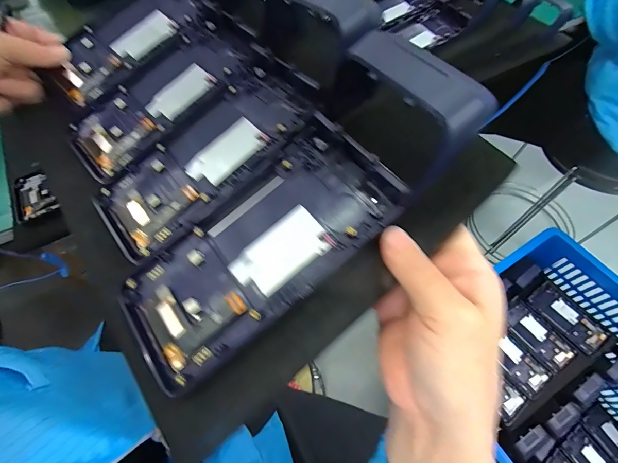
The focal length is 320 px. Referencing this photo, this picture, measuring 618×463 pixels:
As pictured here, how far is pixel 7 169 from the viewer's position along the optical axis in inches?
16.18

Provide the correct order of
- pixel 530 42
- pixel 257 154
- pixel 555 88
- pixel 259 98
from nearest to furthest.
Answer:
pixel 257 154
pixel 259 98
pixel 530 42
pixel 555 88

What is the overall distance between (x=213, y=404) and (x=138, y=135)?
0.200 m

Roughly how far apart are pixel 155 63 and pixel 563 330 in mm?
941

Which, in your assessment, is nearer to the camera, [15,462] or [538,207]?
[15,462]

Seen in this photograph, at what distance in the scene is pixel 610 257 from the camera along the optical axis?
4.060 feet

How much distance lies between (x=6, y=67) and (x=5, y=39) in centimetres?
2.0

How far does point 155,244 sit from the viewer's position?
20.2cm

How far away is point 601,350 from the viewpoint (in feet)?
2.320

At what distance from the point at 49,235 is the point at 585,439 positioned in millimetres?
1232

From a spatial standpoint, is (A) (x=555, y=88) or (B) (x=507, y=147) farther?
(B) (x=507, y=147)

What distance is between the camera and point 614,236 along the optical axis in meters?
1.268

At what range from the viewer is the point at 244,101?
23.9cm

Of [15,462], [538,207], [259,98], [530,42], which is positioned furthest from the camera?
[538,207]

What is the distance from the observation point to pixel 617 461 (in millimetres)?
801

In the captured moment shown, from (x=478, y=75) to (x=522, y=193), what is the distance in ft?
3.067

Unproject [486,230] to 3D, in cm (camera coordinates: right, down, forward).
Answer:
(74.8, -0.3, 133.9)

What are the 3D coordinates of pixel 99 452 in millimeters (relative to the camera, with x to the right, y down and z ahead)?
(-105, 111, 159)

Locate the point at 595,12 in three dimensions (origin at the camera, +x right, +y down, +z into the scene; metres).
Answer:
(0.544, -0.417, 0.604)

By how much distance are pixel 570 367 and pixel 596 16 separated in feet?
2.343

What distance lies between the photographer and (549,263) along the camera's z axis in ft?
2.608

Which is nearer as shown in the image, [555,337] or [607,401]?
[555,337]

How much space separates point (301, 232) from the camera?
18.2cm
